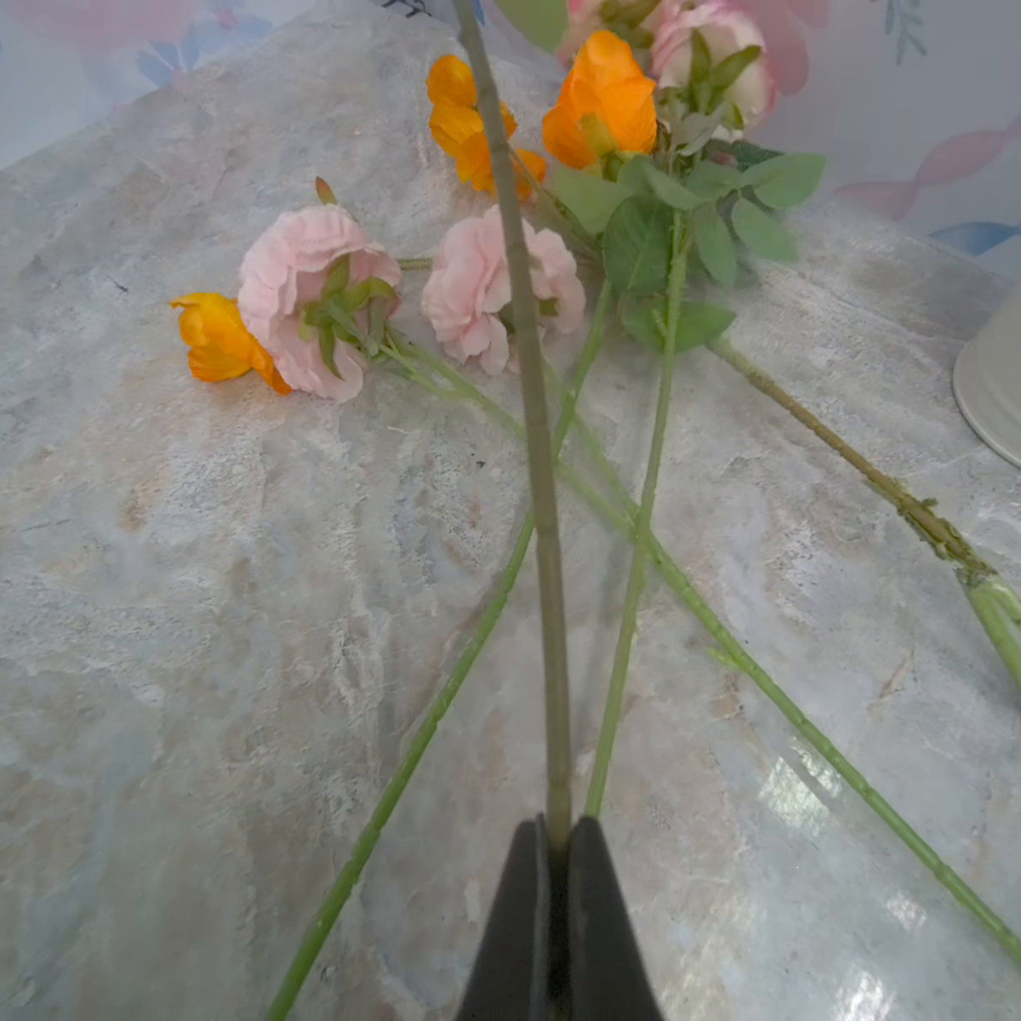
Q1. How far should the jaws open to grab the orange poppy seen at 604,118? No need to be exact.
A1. 6 centimetres

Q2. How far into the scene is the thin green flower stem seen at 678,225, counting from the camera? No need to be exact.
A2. 28 centimetres

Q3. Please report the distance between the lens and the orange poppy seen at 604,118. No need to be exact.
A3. 31 centimetres

